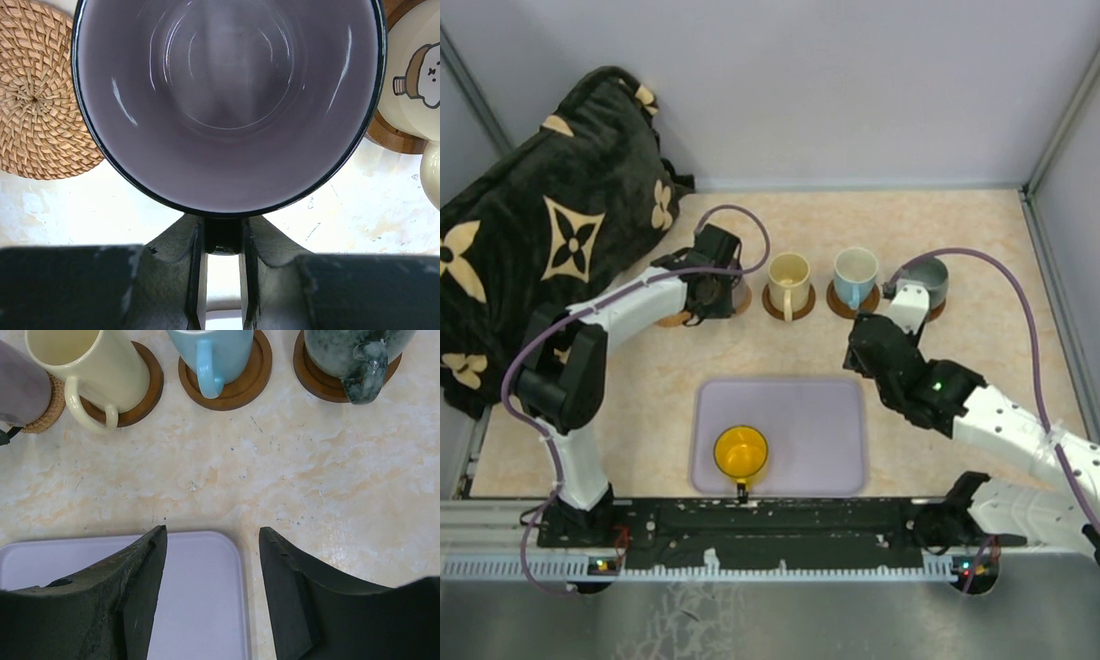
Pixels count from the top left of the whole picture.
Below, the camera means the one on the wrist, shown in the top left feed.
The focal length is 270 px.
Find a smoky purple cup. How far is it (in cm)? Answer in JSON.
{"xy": [227, 103], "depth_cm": 15.8}
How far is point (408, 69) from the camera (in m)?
0.130
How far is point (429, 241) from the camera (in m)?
0.215
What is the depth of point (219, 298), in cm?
22.5
